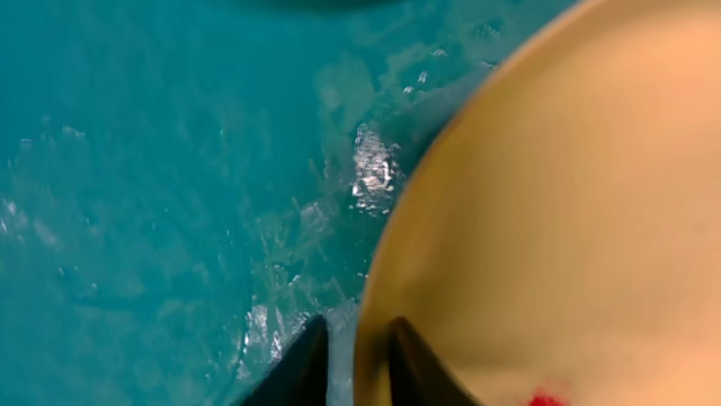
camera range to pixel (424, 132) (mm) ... 119
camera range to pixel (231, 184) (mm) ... 135
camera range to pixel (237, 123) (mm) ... 132
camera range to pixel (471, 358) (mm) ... 98
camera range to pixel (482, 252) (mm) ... 98
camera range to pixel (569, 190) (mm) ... 95
